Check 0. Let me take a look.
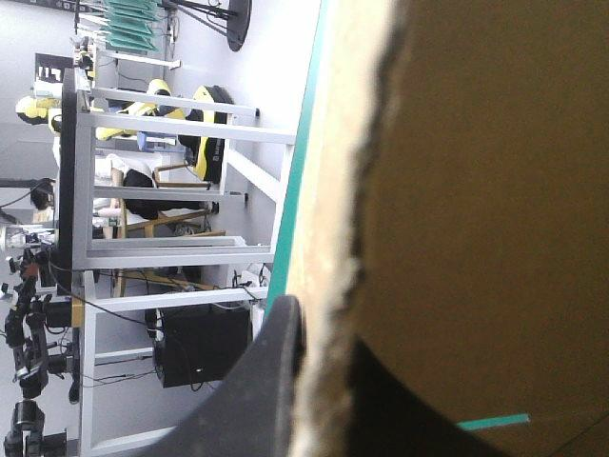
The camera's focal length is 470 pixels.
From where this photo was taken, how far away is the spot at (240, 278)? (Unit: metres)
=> That's 2.55m.
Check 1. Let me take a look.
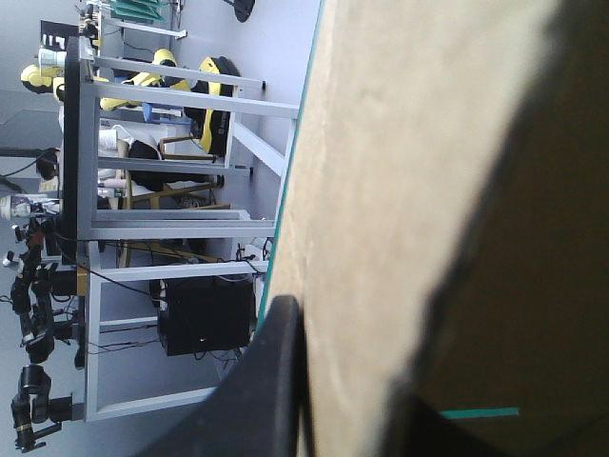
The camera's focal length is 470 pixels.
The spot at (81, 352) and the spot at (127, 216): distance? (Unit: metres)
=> Close to 0.63m.
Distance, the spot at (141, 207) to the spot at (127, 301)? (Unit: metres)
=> Straight line: 0.98m.
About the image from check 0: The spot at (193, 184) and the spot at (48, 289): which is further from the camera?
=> The spot at (193, 184).
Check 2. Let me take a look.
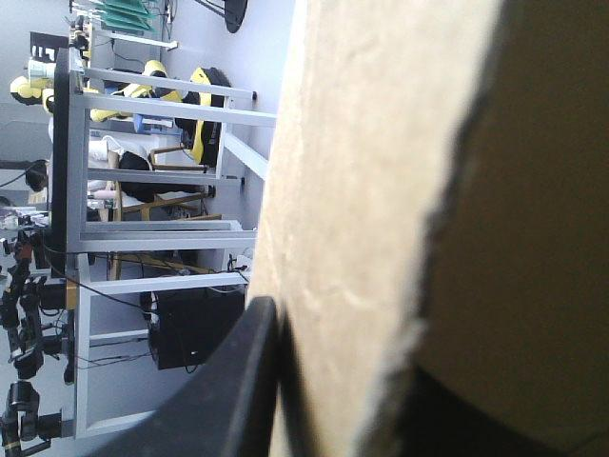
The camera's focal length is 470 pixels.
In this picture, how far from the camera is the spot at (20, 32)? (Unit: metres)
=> 4.72m or so.
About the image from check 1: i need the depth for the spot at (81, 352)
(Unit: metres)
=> Depth: 2.04m.
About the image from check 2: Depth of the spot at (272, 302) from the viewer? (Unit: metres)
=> About 0.11m from the camera.
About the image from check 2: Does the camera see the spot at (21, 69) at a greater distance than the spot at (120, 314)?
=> yep
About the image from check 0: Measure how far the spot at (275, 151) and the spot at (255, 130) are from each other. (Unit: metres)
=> approx 0.67m
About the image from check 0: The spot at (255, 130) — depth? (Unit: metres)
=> I'd say 1.99m.
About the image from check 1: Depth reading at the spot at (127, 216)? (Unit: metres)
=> Somewhere near 2.25m.
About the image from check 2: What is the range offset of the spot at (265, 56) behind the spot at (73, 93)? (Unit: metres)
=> Around 1.08m, I think.
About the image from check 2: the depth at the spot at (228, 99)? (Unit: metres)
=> The camera is 3.08m from the spot at (228, 99).
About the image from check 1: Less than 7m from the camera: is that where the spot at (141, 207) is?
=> yep
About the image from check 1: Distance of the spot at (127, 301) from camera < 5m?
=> yep
